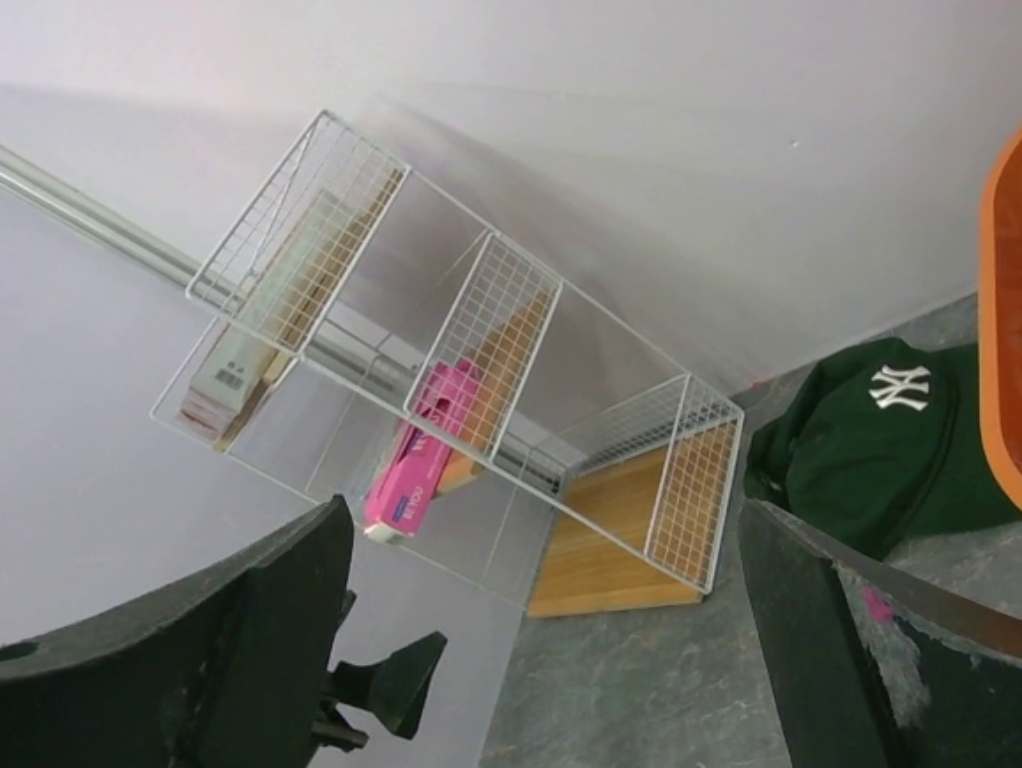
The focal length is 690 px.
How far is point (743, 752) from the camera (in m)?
0.508
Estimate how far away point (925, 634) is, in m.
0.079
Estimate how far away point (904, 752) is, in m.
0.083
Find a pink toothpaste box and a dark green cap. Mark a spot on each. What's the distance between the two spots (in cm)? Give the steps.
Pink toothpaste box: pixel (398, 501), depth ≈ 56.2 cm
Dark green cap: pixel (872, 455), depth ≈ 47.0 cm
Difference across the image ≈ 34.6 cm
Depth difference = 56.2 - 47.0 = 9.2 cm
Total distance = √(difference across the image² + depth difference²) = √(34.6² + 9.2²) = 35.8 cm
